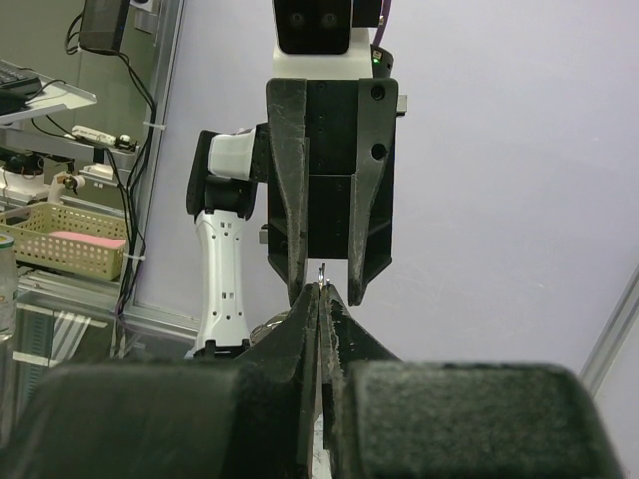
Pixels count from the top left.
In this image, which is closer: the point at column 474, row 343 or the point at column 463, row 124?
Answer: the point at column 463, row 124
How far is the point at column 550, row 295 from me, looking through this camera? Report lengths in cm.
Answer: roughly 82.1 cm
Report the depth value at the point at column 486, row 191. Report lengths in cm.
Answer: roughly 76.5 cm
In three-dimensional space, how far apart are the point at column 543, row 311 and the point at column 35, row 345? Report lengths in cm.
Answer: roughly 99.7 cm
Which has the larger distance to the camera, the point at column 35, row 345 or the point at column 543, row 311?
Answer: the point at column 543, row 311
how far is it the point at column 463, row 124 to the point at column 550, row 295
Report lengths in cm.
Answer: roughly 41.0 cm
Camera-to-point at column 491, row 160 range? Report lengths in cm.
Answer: roughly 74.9 cm
